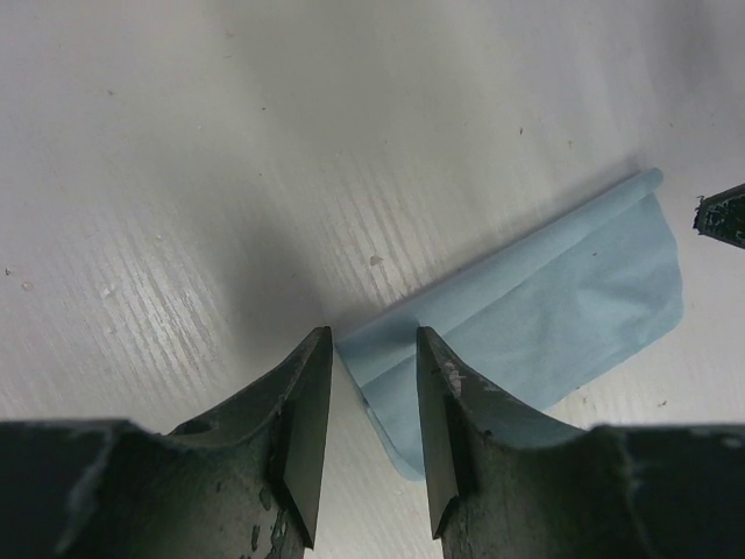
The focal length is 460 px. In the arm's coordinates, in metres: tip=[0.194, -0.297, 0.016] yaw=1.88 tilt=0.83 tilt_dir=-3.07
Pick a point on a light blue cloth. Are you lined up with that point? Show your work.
Light blue cloth: at (562, 305)
Spot straight below the gripper: (368, 334)
Gap right in the picture ≈ 0.076 m
Gap up in the picture ≈ 0.007 m
Picture right, in the arm's axes = (cos(yaw), sin(yaw)) = (cos(1.88), sin(1.88)) = (-0.304, 0.953)
Picture up, in the arm's axes = (-sin(yaw), cos(yaw)) = (-0.953, -0.304)
Move = gap right · picture right + gap up · picture up = 0.076 · (-0.304, 0.953) + 0.007 · (-0.953, -0.304) = (-0.030, 0.070) m
Target = tip + move = (0.194, -0.297) + (-0.030, 0.070) = (0.164, -0.227) m
Distance to move = √((-0.030)² + 0.070²) = 0.076 m
Lined up (within 0.02 m)? 0.076 ≥ 0.02, so no
